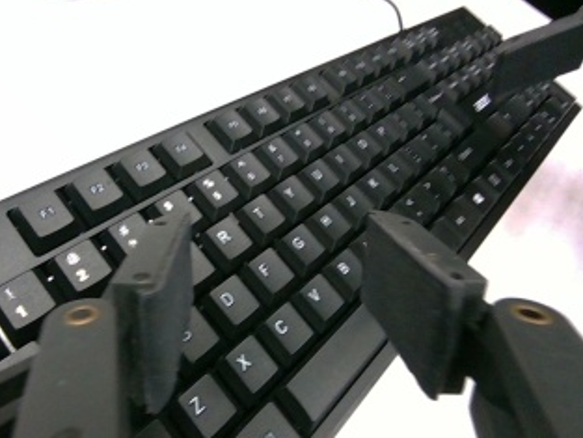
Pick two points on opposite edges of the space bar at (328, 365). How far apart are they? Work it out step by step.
Actual size ~ 1.5 cm
Endpoints: (317, 354), (348, 383)
Size in the image = sqrt((348 - 317)**2 + (383 - 354)**2) = 42 px
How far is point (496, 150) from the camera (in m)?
0.245
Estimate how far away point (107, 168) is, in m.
0.150
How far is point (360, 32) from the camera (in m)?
0.303
